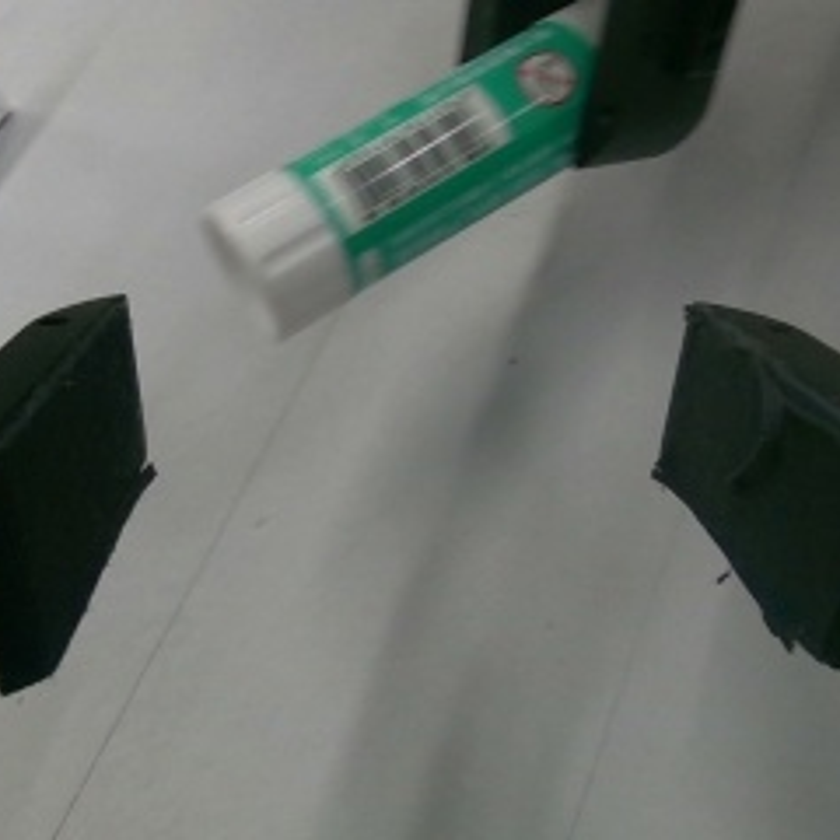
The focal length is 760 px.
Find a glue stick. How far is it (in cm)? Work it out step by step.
Position in the image: (383, 194)
Opposite edges: (235, 278), (589, 72)
Size in pixels = √((589 - 235)² + (278 - 72)²) = 410 px
Physical size ≈ 6.9 cm
Depth = focal length × physical size / size in pixels = 760 × 6.9 / 410 = 12.8 cm
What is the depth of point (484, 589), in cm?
15.7
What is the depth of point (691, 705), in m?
0.14
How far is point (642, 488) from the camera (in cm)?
15.6
